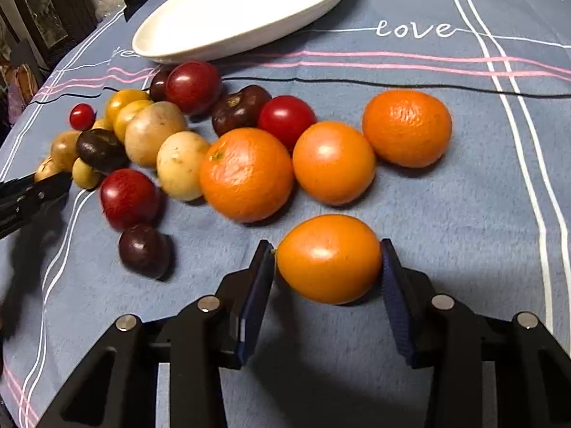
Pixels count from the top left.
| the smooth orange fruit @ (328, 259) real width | 3.9 centimeters |
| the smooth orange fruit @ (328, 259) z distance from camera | 9.7 centimeters |
